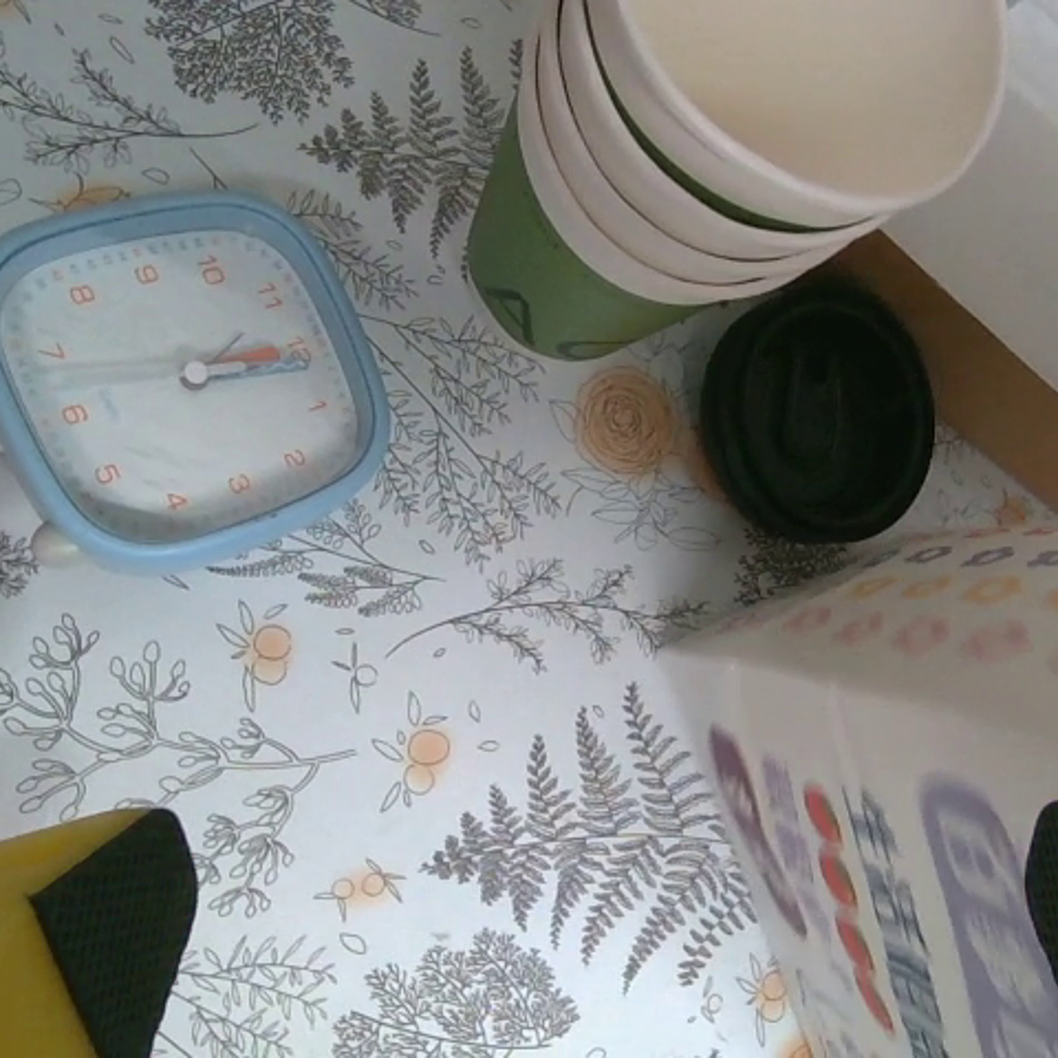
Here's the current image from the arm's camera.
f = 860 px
**Question:** The blue clock: how wide?
**Answer:** around 9.1 centimetres

**Question:** Which of these is closer to the viewer: the blue clock or the black lid?
**Answer:** the blue clock

**Question:** Tell me the distance between the blue clock at pixel (179, 384) and the black lid at pixel (816, 391).
**Answer:** around 20.6 centimetres

